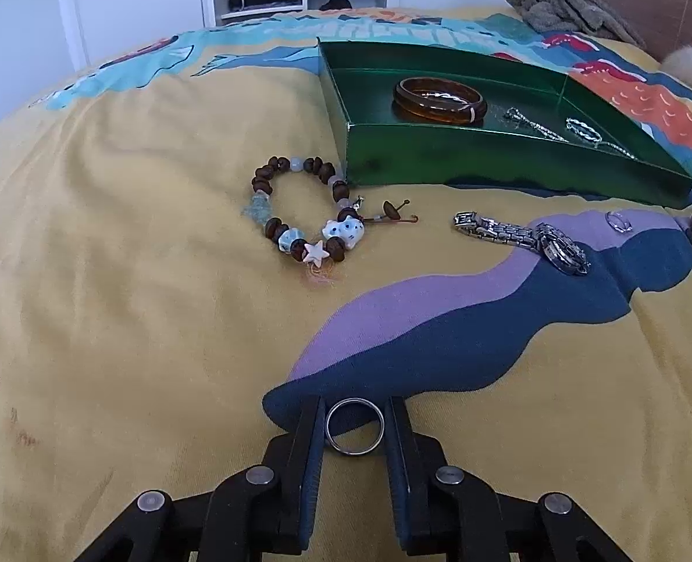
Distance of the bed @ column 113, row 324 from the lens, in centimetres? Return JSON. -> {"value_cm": 12.7}
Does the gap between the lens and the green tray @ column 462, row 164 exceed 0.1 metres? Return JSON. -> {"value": true}
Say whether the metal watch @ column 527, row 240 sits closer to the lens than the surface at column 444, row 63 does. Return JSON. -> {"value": true}
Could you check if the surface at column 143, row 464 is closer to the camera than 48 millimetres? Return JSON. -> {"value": false}
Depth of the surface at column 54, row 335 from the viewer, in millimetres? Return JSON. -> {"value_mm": 120}
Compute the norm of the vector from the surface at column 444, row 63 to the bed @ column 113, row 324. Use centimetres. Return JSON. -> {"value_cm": 37.3}
